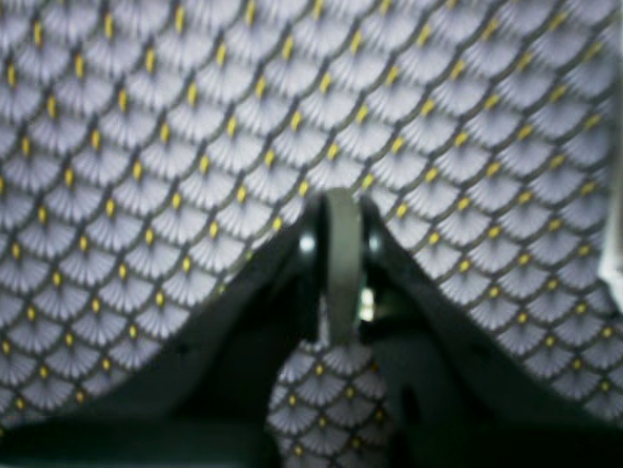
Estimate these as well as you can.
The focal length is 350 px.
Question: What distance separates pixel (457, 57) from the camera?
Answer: 0.203 meters.

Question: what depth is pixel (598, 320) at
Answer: 0.213 meters.

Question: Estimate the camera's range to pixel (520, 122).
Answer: 0.207 meters.

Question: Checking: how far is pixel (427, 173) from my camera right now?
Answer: 0.212 meters.

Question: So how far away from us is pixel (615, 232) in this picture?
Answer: 0.206 meters.

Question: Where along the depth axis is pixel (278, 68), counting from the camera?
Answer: 0.205 meters.

